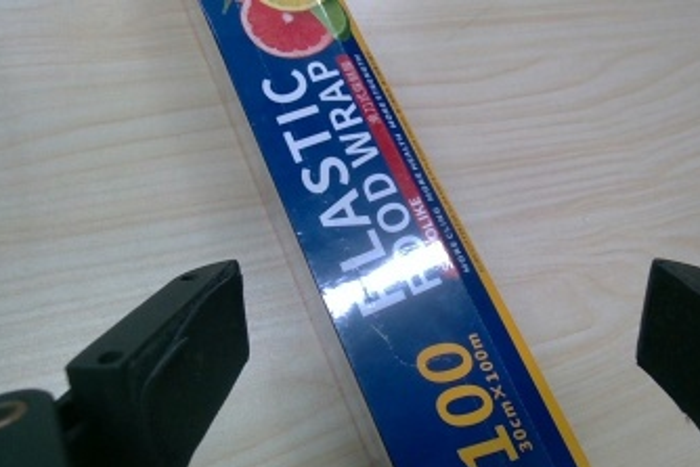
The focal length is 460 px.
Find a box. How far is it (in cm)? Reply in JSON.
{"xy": [476, 434], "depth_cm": 12.1}
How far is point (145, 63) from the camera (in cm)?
19.8
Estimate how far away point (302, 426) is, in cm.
16.2
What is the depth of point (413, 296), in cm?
12.9
